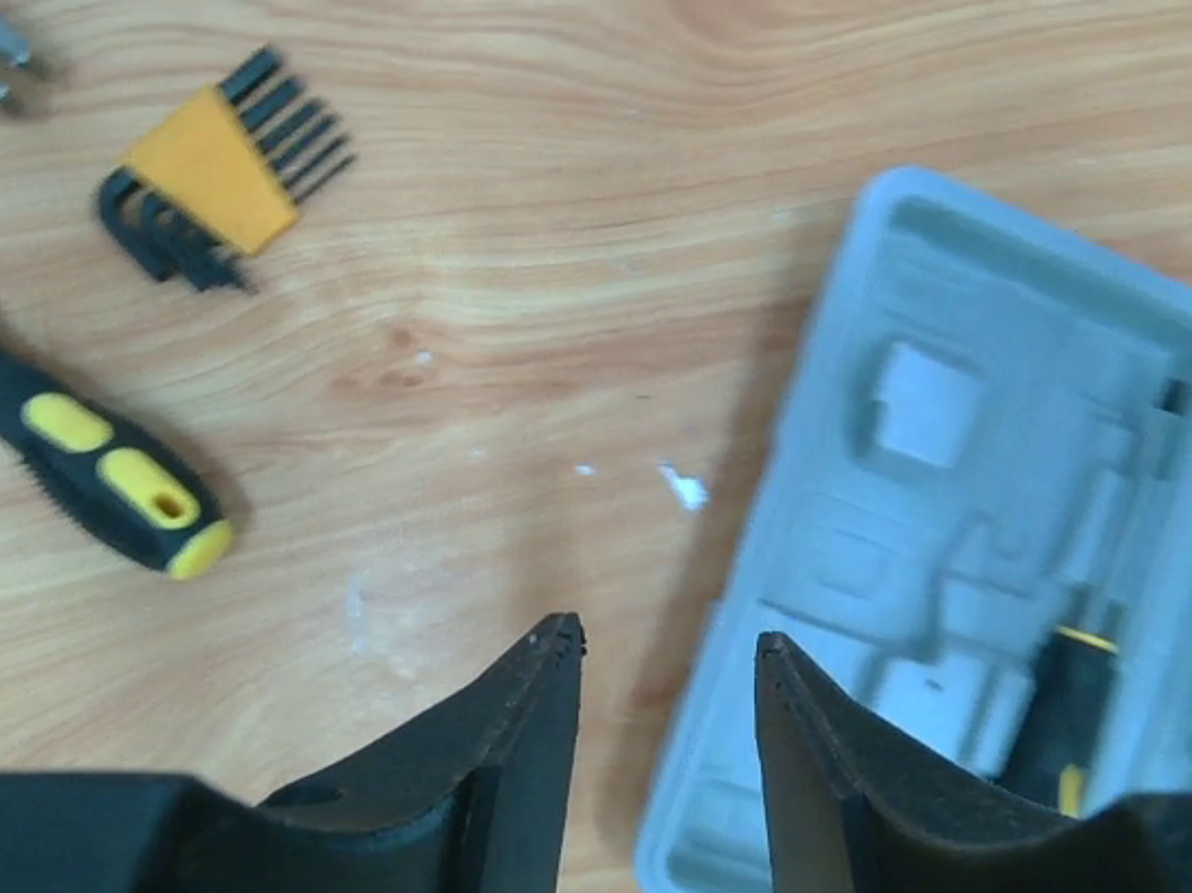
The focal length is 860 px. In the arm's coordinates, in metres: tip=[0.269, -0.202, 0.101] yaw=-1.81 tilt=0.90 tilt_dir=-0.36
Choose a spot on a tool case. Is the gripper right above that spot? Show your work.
Tool case: at (1030, 423)
Going straight down, the gripper lands at: (618, 606)
Offset right in the image: about 0.116 m
Offset up in the image: about 0.054 m
Image right, in the arm's axes = (cos(yaw), sin(yaw)) = (cos(-1.81), sin(-1.81)) = (-0.237, -0.972)
Image up, in the arm's axes = (-sin(yaw), cos(yaw)) = (0.972, -0.237)
Move = offset right * image right + offset up * image up = 0.116 * (-0.237, -0.972) + 0.054 * (0.972, -0.237) = (0.025, -0.126) m
Goal = tip + move = (0.269, -0.202) + (0.025, -0.126) = (0.294, -0.328) m
Length of the move = sqrt(0.025^2 + (-0.126)^2) = 0.128 m
Lined up (within 0.02 m)? 0.128 >= 0.02, so no
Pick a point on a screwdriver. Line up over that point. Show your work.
Screwdriver: at (106, 471)
Going straight down, the gripper lands at: (618, 606)
Offset right in the image: about -0.117 m
Offset up in the image: about 0.030 m
Image right, in the arm's axes = (cos(yaw), sin(yaw)) = (cos(-1.81), sin(-1.81)) = (-0.237, -0.972)
Image up, in the arm's axes = (-sin(yaw), cos(yaw)) = (0.972, -0.237)
Move = offset right * image right + offset up * image up = -0.117 * (-0.237, -0.972) + 0.030 * (0.972, -0.237) = (0.057, 0.107) m
Goal = tip + move = (0.269, -0.202) + (0.057, 0.107) = (0.326, -0.095) m
Length of the move = sqrt(0.057^2 + 0.107^2) = 0.121 m
Lined up before the move (within 0.02 m)? 0.121 >= 0.02, so no
